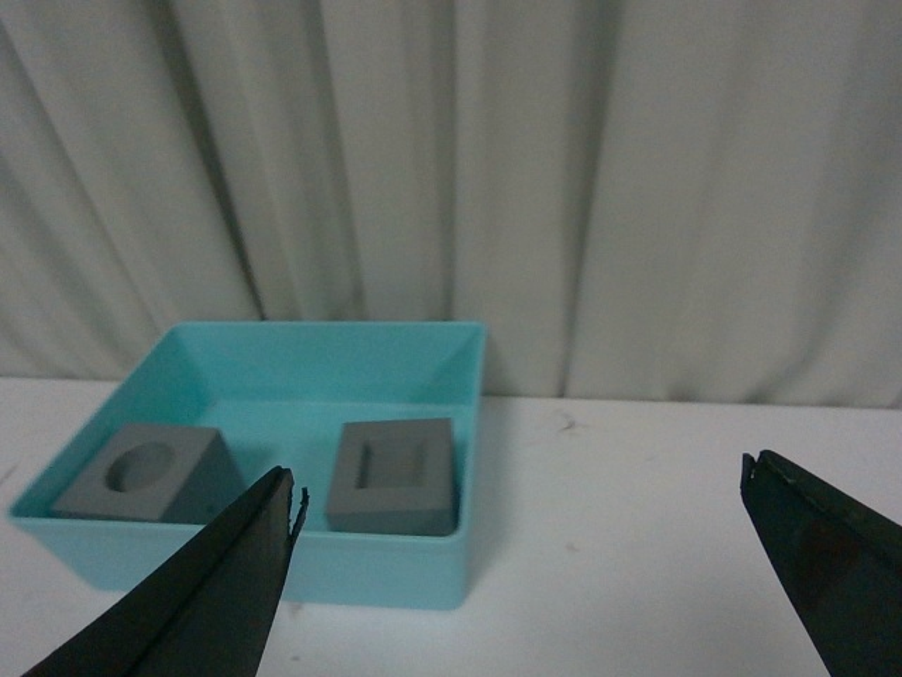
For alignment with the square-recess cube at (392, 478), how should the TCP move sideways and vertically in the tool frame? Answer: 5.3 centimeters to the left, 22.8 centimeters down
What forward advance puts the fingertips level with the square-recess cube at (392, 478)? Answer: 23.8 centimeters
